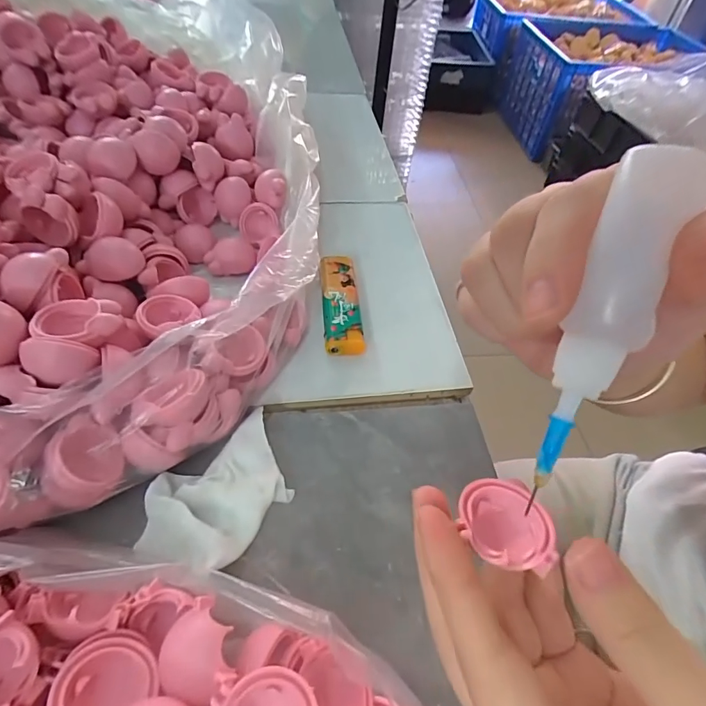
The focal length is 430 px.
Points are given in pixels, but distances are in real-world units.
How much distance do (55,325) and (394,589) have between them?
0.192m

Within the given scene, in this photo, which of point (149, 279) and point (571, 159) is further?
point (571, 159)

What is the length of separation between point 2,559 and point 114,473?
5.0cm

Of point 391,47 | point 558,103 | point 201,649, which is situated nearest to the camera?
point 201,649

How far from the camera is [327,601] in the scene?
17.9 centimetres

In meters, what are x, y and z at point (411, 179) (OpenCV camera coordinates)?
(0.252, -0.747, 1.852)

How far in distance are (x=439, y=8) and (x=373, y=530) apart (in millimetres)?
1936

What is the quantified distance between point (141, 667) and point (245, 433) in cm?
9.5

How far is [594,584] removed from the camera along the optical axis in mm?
122

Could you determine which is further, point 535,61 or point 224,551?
point 535,61

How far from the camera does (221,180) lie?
0.996 feet

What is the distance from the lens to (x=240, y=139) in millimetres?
328

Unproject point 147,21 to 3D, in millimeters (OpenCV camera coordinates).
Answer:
(-207, -333, 433)

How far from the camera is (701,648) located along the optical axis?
0.249 m

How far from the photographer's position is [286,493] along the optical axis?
0.664 ft

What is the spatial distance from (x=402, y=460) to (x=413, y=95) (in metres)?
1.764

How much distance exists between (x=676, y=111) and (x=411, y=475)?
150.0cm

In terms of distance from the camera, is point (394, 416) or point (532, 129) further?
point (532, 129)

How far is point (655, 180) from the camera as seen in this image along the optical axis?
0.366 feet

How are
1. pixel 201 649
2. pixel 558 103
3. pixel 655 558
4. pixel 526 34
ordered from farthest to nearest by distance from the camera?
pixel 526 34 → pixel 558 103 → pixel 655 558 → pixel 201 649

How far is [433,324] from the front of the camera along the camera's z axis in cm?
27.9

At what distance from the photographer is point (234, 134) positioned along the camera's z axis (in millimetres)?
325

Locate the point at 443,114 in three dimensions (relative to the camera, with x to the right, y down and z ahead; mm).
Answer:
(458, -1204, 2180)
